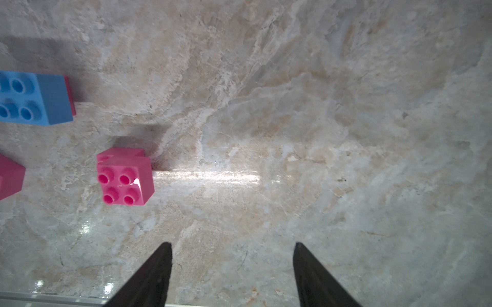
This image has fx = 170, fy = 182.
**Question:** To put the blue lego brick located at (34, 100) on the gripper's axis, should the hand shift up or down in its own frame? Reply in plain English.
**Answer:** For pointing at the blue lego brick located at (34, 100), the required vertical shift in gripper coordinates is up.

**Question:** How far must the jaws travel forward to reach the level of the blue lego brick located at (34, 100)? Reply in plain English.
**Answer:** Measured along the approach axis, the fingertips are short of the blue lego brick located at (34, 100) by 0.054 m.

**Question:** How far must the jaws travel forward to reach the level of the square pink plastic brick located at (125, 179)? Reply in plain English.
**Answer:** Measured along the approach axis, the fingertips are short of the square pink plastic brick located at (125, 179) by 0.044 m.

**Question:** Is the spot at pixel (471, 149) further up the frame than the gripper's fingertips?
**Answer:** Yes.

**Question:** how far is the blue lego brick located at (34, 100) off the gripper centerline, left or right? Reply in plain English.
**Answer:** The lateral offset of the blue lego brick located at (34, 100) from the gripper fingertips is 0.135 m left.

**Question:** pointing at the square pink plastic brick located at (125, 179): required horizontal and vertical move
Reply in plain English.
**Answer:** The gripper is lined up with the square pink plastic brick located at (125, 179) once it moves 0.083 m left and 0.014 m up.

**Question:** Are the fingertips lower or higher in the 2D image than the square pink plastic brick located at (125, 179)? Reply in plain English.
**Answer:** In the 2D image, the fingertips appear lower than the square pink plastic brick located at (125, 179).

